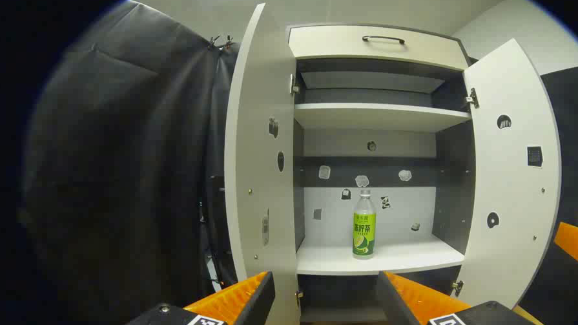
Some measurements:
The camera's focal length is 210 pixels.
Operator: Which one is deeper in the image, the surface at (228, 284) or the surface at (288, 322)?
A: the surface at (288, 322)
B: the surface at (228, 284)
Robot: B
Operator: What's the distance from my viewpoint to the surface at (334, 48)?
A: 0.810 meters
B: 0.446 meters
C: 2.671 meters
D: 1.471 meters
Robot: B
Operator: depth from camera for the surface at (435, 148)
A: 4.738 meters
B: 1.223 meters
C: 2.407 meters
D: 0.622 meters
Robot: D
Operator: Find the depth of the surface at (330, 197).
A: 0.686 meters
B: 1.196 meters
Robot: A
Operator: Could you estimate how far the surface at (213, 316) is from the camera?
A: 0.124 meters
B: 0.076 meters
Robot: B
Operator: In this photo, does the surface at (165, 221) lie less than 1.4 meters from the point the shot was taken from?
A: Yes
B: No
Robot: A
